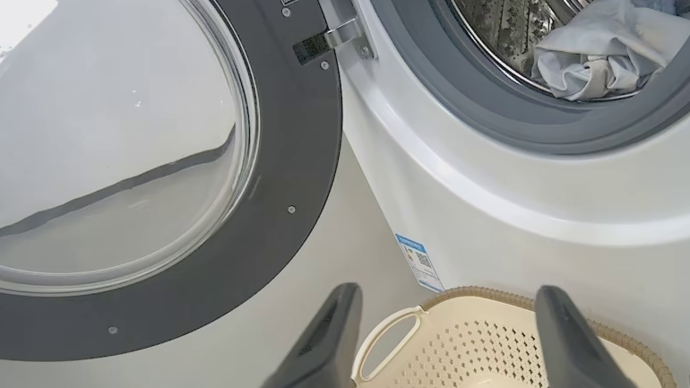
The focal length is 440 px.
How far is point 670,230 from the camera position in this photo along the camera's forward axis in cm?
26.3

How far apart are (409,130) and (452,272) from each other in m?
0.202

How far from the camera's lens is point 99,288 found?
0.474m

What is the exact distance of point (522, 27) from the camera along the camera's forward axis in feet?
1.671

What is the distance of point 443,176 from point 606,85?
6.83 inches

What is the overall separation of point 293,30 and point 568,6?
1.128ft

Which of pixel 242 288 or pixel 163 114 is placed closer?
pixel 163 114

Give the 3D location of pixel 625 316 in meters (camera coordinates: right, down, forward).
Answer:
(0.240, 0.106, 0.333)

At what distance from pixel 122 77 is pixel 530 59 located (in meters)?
0.357

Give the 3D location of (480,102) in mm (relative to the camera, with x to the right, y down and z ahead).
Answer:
(119, -81, 375)

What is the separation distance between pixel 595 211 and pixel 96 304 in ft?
1.542

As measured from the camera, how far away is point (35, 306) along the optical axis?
0.451m

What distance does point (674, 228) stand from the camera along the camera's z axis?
0.857 ft

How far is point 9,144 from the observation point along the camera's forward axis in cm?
38.1

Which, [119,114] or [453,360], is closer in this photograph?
[119,114]

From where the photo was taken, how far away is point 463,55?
40.3 centimetres

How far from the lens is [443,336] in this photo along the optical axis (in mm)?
481

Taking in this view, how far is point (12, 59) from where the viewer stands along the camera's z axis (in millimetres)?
368

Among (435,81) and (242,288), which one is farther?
(242,288)

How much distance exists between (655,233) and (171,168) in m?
0.401

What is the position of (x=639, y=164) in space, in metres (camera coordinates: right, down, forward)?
(0.203, -0.022, 0.271)
